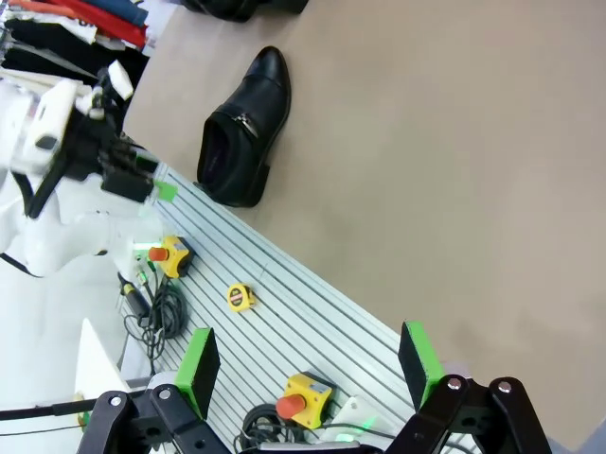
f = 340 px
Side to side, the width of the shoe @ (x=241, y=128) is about 104 millimetres.
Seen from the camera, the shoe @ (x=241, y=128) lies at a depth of 466 millimetres.
